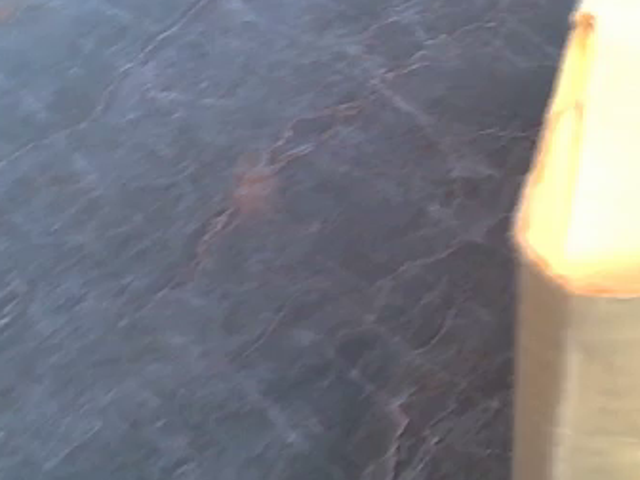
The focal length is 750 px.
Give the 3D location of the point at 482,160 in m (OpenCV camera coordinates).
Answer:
(0.050, -0.024, 0.228)

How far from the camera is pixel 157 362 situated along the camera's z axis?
0.170m

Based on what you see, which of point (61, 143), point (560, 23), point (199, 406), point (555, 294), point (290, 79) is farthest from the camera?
point (560, 23)

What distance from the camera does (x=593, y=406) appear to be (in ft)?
0.236

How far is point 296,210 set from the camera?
0.669 ft

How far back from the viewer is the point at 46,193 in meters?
0.195

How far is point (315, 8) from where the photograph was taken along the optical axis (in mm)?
262

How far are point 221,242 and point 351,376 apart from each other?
0.159ft

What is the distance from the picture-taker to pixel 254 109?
22.6cm

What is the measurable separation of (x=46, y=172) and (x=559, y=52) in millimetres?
180

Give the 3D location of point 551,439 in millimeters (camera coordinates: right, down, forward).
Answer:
(25, 21, 78)

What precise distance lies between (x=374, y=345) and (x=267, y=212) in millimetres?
47

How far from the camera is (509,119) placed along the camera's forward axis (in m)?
0.242

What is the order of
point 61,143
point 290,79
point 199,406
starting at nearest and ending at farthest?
point 199,406, point 61,143, point 290,79

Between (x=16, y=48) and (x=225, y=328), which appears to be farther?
(x=16, y=48)

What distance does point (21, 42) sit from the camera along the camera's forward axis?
0.747 ft

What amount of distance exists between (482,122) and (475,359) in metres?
0.088

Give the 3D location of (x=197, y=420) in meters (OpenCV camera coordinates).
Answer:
(-0.027, 0.039, 0.163)

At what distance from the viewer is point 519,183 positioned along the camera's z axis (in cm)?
22.4

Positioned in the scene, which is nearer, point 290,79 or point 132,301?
point 132,301

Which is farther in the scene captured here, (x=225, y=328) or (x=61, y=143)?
(x=61, y=143)

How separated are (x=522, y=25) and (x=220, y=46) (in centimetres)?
11.4

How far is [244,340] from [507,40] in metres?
0.157
